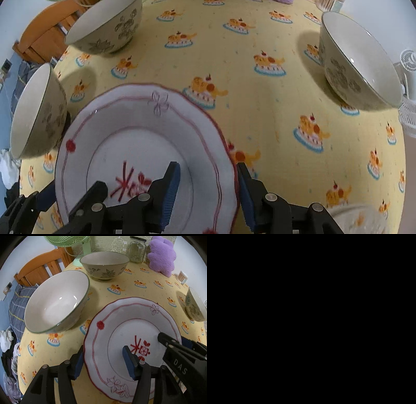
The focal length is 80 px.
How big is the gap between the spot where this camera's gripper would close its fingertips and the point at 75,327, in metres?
0.067

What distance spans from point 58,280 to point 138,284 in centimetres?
20.3

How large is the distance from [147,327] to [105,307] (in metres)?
0.089

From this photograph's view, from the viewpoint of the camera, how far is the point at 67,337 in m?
0.141

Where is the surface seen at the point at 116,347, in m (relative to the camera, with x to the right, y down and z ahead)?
(0.019, 0.034, 0.125)

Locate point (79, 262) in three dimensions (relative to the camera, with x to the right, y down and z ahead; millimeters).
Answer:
(-106, -269, 243)

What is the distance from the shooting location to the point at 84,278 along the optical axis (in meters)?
0.102

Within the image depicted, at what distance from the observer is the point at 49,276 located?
0.479 meters

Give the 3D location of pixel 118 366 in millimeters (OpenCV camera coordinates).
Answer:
(22, 62, 112)

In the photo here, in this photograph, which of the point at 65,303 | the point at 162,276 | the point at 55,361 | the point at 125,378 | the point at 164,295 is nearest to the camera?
the point at 125,378

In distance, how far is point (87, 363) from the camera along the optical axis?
9.3 cm

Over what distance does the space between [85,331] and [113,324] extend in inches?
2.11

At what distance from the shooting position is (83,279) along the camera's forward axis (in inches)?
4.09

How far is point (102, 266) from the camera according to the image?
0.123 meters

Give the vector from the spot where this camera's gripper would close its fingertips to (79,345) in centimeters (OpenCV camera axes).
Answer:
(-4.5, 0.0, 0.4)

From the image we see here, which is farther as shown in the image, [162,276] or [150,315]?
[162,276]

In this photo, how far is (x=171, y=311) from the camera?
0.519 feet

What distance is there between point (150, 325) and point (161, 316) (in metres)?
0.031

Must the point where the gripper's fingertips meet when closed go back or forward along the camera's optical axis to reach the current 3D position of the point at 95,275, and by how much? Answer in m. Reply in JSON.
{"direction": "forward", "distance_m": 0.026}

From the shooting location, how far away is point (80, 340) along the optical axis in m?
0.138

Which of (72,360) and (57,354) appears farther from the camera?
(57,354)

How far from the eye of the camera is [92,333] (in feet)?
0.360

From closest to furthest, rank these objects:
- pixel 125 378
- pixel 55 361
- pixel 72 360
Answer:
pixel 72 360 < pixel 125 378 < pixel 55 361

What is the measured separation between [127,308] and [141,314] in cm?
3.2

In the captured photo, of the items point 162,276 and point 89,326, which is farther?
point 162,276

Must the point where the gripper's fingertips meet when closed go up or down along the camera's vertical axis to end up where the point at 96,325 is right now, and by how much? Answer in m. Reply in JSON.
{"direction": "up", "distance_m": 0.036}

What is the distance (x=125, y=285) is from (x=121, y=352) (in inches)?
6.67
